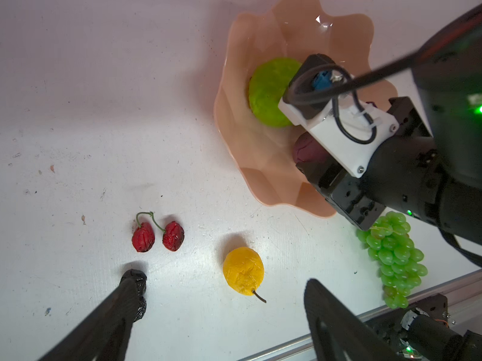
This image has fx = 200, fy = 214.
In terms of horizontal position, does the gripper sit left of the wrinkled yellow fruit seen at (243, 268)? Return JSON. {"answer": true}
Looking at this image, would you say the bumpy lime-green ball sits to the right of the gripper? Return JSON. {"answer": true}
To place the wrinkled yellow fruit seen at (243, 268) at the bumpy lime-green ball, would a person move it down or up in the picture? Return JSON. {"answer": "up"}
